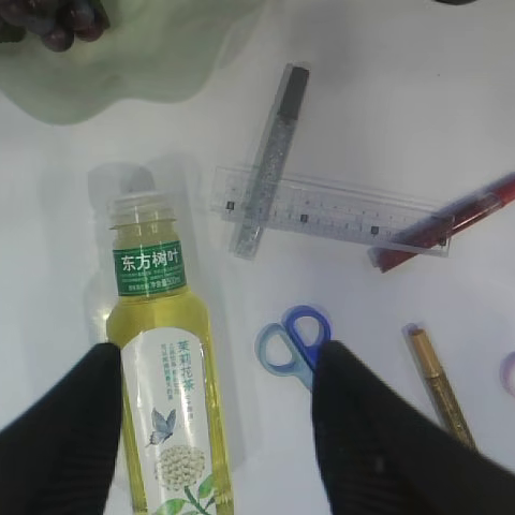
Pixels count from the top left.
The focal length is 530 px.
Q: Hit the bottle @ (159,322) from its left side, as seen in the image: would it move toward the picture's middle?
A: yes
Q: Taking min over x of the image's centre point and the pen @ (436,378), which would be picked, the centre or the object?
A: the centre
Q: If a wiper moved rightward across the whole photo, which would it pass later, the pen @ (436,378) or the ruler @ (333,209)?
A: the pen
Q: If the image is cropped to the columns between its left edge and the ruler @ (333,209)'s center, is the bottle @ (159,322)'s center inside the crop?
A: yes
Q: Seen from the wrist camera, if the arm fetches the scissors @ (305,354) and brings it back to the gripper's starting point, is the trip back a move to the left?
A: yes
